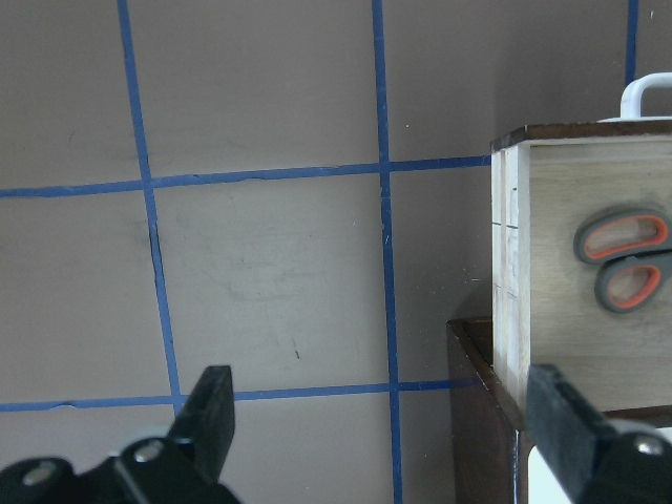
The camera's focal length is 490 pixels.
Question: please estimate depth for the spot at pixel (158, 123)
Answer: 48.3 centimetres

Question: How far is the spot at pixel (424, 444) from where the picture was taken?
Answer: 54.6 centimetres

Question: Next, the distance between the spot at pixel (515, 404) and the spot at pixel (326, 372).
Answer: 23.8 centimetres

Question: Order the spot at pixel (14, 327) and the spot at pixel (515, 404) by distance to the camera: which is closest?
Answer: the spot at pixel (515, 404)

